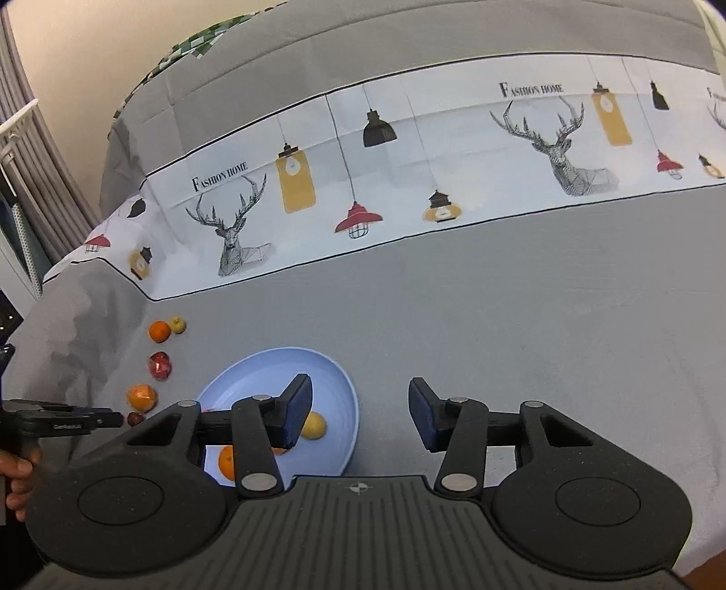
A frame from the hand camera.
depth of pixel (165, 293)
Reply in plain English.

Its depth is about 59.7 centimeters.

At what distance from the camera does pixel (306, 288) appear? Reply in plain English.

Its depth is about 47.8 centimeters.

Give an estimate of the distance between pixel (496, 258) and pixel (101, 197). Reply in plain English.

It's about 97.0 centimeters.

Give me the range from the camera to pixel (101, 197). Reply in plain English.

Around 70.2 centimeters.

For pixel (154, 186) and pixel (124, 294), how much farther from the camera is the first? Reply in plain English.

It's 8.4 centimeters deeper.

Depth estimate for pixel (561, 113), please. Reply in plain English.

It's 45.6 centimeters away.

